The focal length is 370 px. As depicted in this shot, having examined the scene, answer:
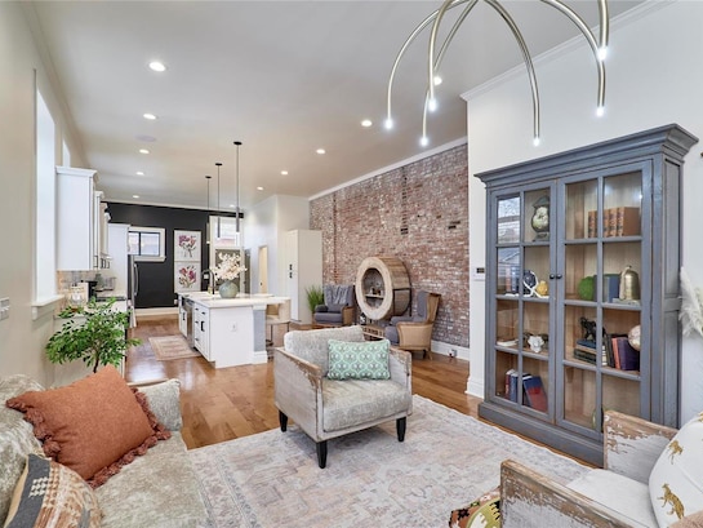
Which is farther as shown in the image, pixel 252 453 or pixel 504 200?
pixel 504 200

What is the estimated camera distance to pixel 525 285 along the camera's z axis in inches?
117

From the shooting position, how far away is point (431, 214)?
5.73 m

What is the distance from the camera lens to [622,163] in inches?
92.9

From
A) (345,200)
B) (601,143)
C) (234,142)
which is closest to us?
(601,143)

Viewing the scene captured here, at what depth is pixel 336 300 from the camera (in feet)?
24.3

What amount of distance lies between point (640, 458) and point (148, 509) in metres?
1.96

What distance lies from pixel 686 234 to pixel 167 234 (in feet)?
35.9

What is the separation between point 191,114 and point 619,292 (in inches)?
184

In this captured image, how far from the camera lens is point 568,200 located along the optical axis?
268 cm

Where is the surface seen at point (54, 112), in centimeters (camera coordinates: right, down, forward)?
(-296, -151, 377)

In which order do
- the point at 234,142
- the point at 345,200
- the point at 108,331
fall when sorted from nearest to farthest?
the point at 108,331
the point at 234,142
the point at 345,200

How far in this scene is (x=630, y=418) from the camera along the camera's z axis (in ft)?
5.19

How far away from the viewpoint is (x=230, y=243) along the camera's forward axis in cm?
649

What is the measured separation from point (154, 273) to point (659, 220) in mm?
10843

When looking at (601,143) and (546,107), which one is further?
(546,107)

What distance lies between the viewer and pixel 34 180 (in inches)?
111

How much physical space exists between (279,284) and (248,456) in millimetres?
6617

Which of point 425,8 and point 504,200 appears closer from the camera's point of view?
point 425,8

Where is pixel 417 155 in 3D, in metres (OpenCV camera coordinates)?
(1.07, -1.75, 5.95)

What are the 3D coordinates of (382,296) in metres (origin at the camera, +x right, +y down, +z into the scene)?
(0.54, 0.56, 6.40)

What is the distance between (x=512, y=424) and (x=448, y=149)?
12.7 ft

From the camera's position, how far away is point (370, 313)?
6291 millimetres
